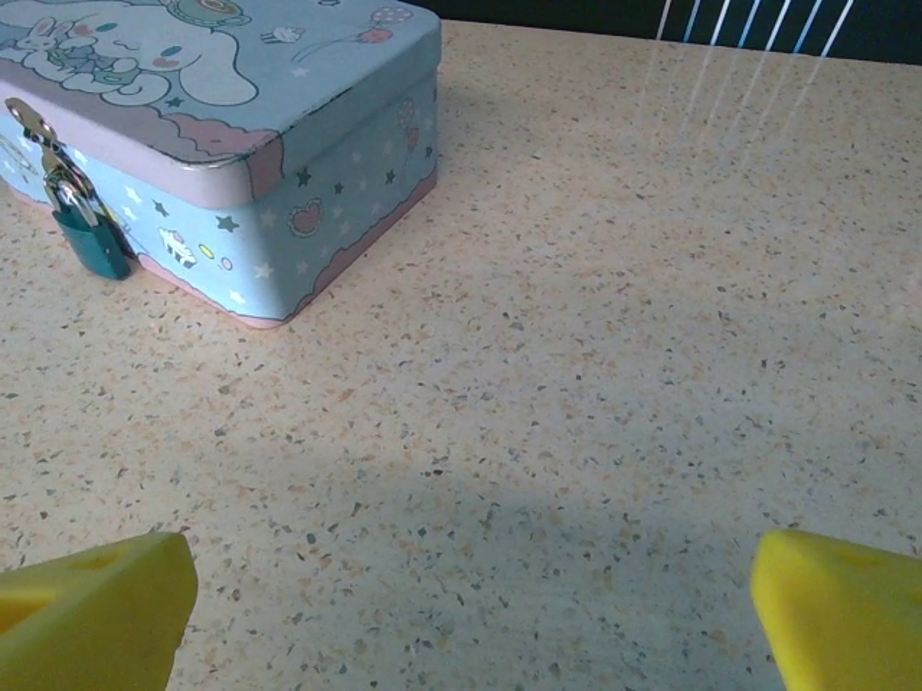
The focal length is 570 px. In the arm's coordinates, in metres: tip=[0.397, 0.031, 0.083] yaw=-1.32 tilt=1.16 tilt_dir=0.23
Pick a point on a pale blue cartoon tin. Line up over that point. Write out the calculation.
Pale blue cartoon tin: pixel (216, 130)
Spot straight below the gripper: (459, 658)
Offset right in the image ≈ -0.075 m
Offset up in the image ≈ 0.126 m
Image right, in the arm's axes = (cos(yaw), sin(yaw)) = (cos(-1.32), sin(-1.32)) = (0.248, -0.969)
Image up, in the arm's axes = (-sin(yaw), cos(yaw)) = (0.969, 0.248)
Move = offset right × image right + offset up × image up = -0.075 × (0.248, -0.969) + 0.126 × (0.969, 0.248) = (0.103, 0.104) m
Target = tip + move = (0.397, 0.031) + (0.103, 0.104) = (0.500, 0.135) m
Distance to move = √(0.103² + 0.104²) = 0.146 m
Lined up to begin with (within 0.02 m)? 0.146 ≥ 0.02, so no
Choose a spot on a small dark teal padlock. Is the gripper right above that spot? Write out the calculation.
Small dark teal padlock: pixel (91, 238)
Spot straight below the gripper: (459, 658)
Offset right in the image ≈ -0.142 m
Offset up in the image ≈ 0.138 m
Image right, in the arm's axes = (cos(yaw), sin(yaw)) = (cos(-1.32), sin(-1.32)) = (0.248, -0.969)
Image up, in the arm's axes = (-sin(yaw), cos(yaw)) = (0.969, 0.248)
Move = offset right × image right + offset up × image up = -0.142 × (0.248, -0.969) + 0.138 × (0.969, 0.248) = (0.099, 0.172) m
Target = tip + move = (0.397, 0.031) + (0.099, 0.172) = (0.496, 0.203) m
Distance to move = √(0.099² + 0.172²) = 0.198 m
Lined up (within 0.02 m)? 0.198 ≥ 0.02, so no
